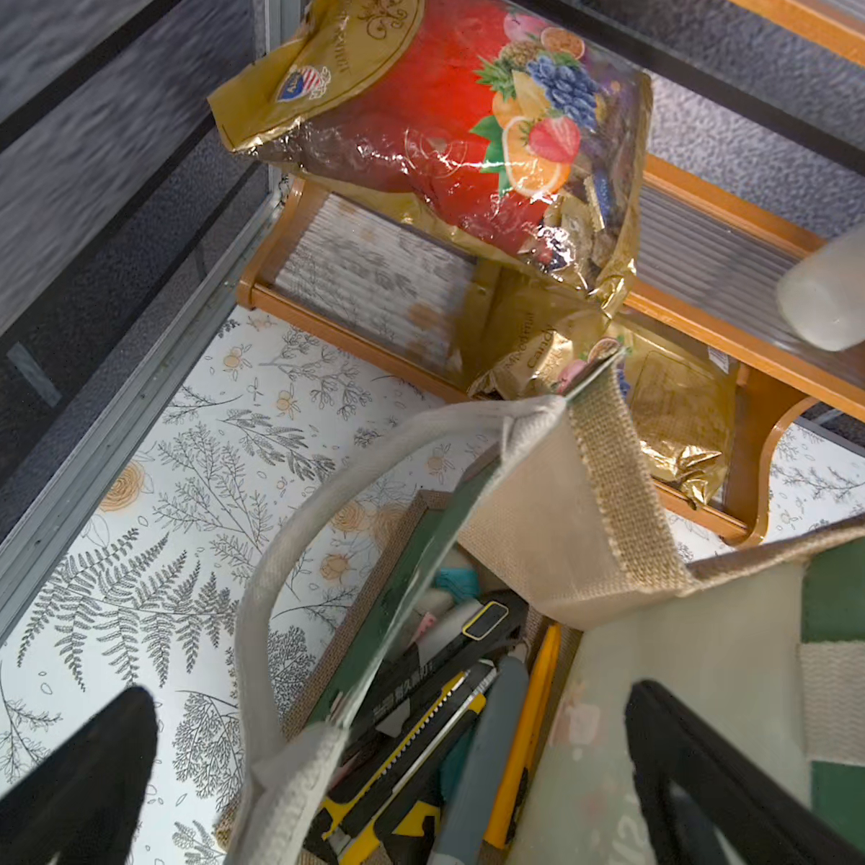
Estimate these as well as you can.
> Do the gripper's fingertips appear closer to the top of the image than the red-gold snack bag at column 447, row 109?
No.
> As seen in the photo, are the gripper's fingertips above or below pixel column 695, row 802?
In the photo, the gripper's fingertips are above pixel column 695, row 802.
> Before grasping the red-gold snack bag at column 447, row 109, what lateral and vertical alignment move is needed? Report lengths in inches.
Pointing the fingers straight at the red-gold snack bag calls for a shift of 1.4 inches right and 4.5 inches up.
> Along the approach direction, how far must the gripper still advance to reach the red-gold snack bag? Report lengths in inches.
Depth-wise, along the approach, the red-gold snack bag lies in front of the fingers by 9.9 inches.
